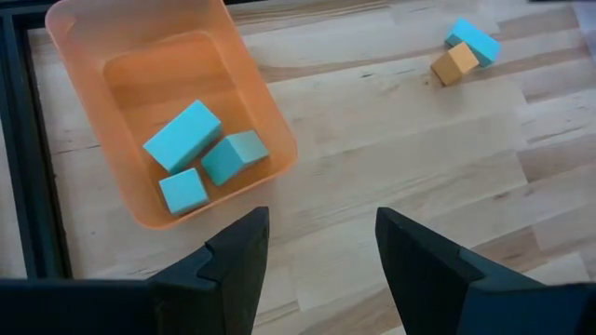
As the gripper's camera sees it, which way, up or down, to aim at the orange tray @ 237,79?

up

How far away does the orange tray @ 237,79 sit from the point where this was shot (centimetres)? Just the number.

30.2

Right or left: which way to slide the gripper toward the orange tray @ 237,79?

left

